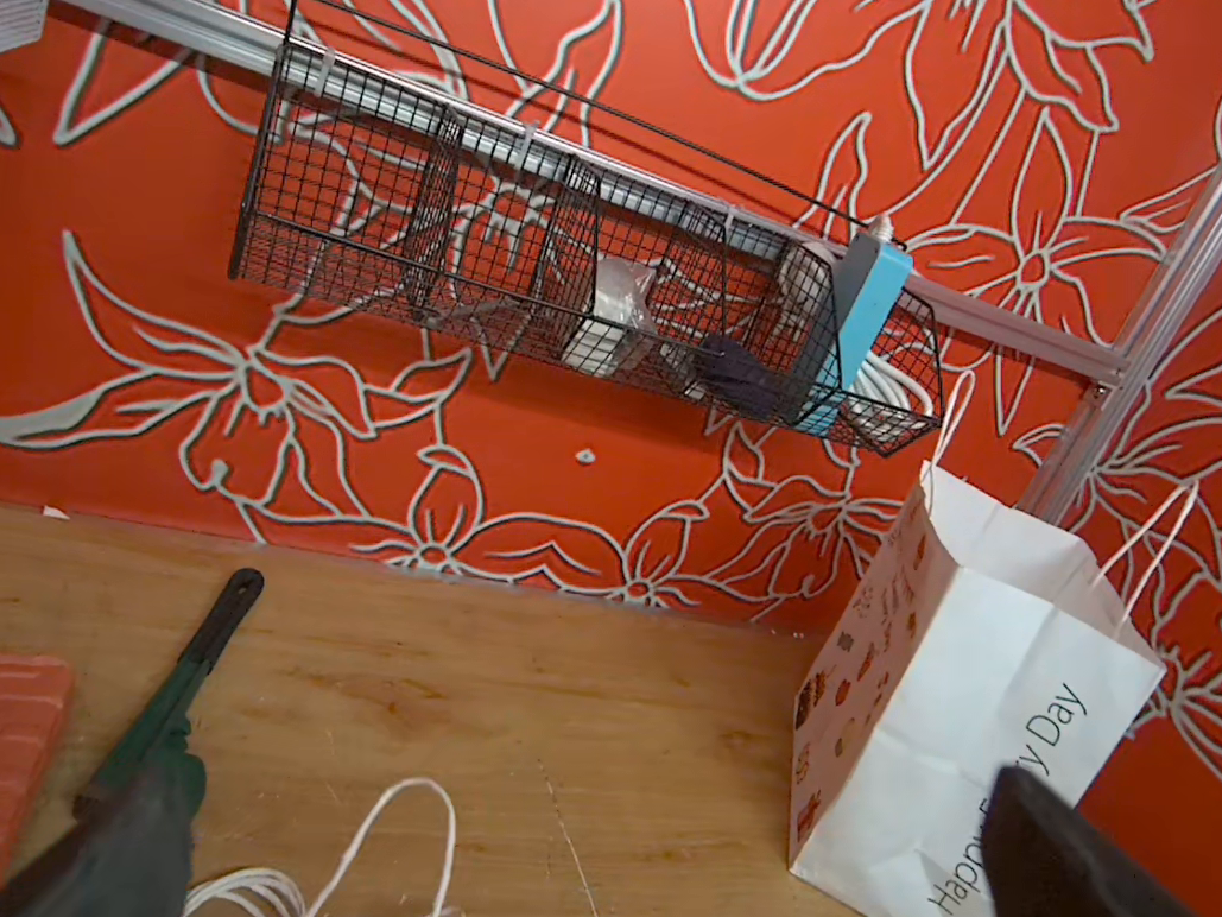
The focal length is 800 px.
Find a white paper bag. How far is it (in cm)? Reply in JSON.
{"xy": [942, 715], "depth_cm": 55.8}
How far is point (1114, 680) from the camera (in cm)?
52.6
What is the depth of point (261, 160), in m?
0.531
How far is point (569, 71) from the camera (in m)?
0.629
